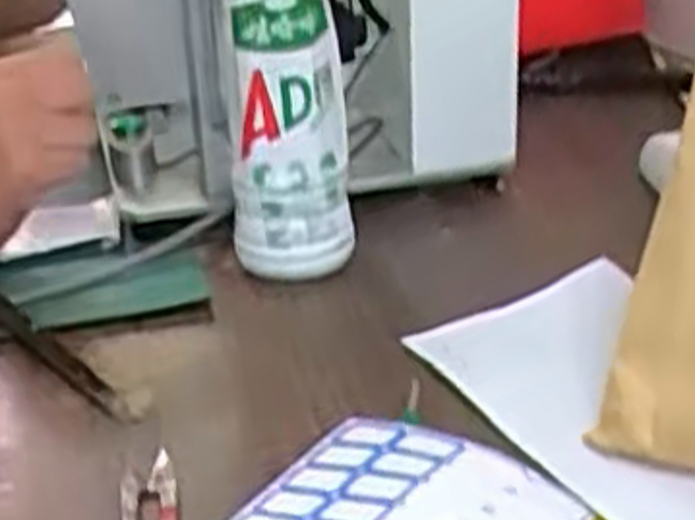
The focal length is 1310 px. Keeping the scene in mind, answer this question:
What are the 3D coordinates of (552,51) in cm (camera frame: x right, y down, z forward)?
(15.5, -15.9, 101.4)

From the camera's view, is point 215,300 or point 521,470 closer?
point 521,470

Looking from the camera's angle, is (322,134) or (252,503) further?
(322,134)

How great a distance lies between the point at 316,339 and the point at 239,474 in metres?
0.10

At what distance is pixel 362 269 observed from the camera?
742 mm

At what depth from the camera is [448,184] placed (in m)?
0.84

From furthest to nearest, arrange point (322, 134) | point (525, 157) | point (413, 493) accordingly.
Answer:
point (525, 157) → point (322, 134) → point (413, 493)

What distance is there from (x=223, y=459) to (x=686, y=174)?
0.24 meters

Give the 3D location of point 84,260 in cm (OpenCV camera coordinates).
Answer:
(-15.8, 0.0, 78.0)

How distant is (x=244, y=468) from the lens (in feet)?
1.99

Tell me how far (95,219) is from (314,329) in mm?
218

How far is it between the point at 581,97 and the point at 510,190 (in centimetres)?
21.3

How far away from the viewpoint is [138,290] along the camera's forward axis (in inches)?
28.81

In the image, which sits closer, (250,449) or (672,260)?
(672,260)

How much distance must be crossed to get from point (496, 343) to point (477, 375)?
21mm

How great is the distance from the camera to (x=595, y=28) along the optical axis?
1.07m

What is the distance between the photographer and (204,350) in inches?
26.34

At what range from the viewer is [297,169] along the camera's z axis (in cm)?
72.0

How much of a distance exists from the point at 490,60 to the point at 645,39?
257mm

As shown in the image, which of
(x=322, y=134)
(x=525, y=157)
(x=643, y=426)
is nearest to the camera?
(x=643, y=426)

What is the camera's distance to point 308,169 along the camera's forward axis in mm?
721

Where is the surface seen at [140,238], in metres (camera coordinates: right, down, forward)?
(-0.128, -0.013, 0.801)

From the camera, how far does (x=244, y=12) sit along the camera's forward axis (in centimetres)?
69.3
